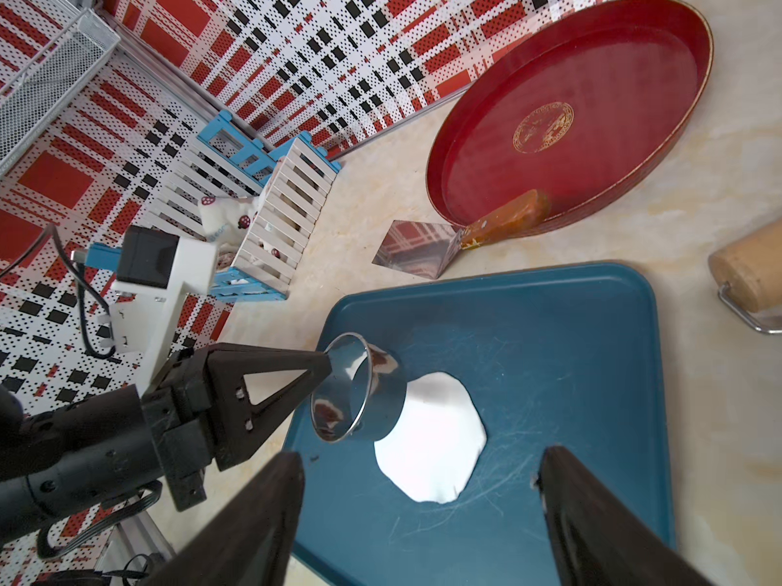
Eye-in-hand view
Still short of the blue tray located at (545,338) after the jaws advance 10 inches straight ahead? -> No
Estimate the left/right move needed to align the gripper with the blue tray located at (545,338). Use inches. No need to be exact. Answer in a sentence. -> To line the gripper up with the blue tray located at (545,338), it needs to move 4 inches right.
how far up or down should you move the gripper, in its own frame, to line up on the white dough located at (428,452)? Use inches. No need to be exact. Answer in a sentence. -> The TCP, moving up or down in the gripper's frame to center on the white dough located at (428,452), needs to go 6 inches down.
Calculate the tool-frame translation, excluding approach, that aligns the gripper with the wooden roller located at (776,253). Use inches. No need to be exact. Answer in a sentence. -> Aligning the claw with the wooden roller located at (776,253) in the gripper frame takes 8 inches right and 1 inch up.
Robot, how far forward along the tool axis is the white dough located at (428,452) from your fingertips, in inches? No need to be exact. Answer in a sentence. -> The fingertips would draw even with the white dough located at (428,452) after a forward move of 5 inches.
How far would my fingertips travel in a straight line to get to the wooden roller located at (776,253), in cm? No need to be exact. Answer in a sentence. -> Distance from the claw tips to the wooden roller located at (776,253) is estimated at 23 centimeters.
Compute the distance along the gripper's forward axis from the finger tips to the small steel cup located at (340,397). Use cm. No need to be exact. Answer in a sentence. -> The approach-axis offset between the TCP and the small steel cup located at (340,397) is 13 centimeters.
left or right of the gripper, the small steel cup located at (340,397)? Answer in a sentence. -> Relative to my fingers, the small steel cup located at (340,397) is on my left.
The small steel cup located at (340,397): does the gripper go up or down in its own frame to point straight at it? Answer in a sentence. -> In the gripper's frame, pointing straight at the small steel cup located at (340,397) requires the gripper to move down.
